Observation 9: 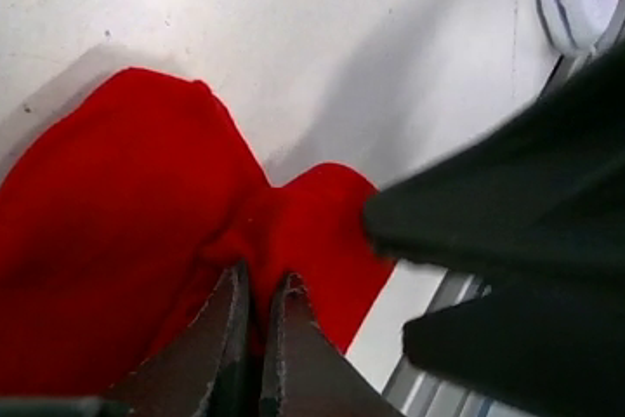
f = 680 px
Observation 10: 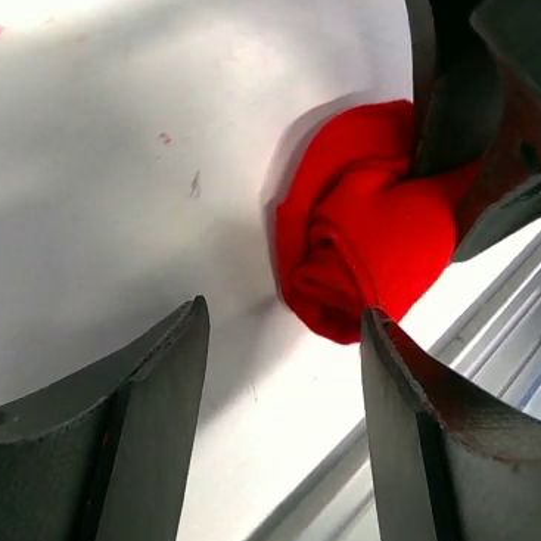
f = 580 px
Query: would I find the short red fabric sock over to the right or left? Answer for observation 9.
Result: Left
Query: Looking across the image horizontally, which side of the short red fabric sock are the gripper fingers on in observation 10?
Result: Left
